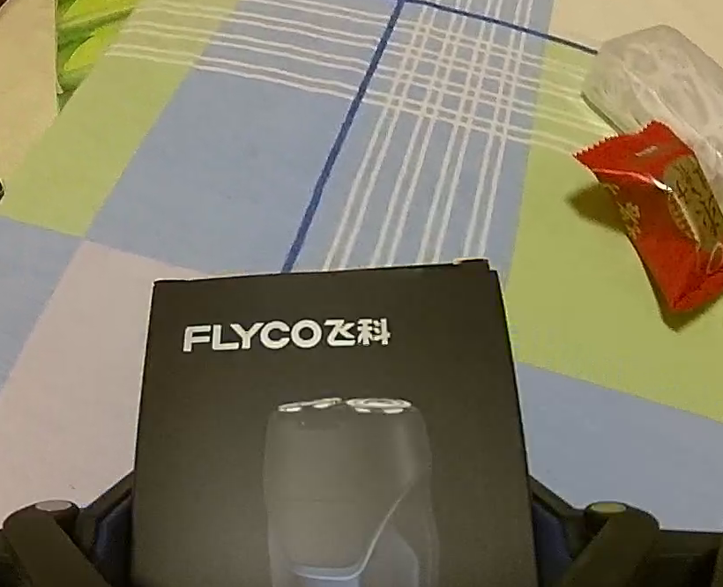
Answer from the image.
I'm checking: the spot at [677, 525] further than 420 mm from the camera?
no
I'm checking: the spot at [322, 39] further than 660 mm from the camera?
no
I'm checking: the spot at [523, 209] further than 100 mm from the camera?
yes
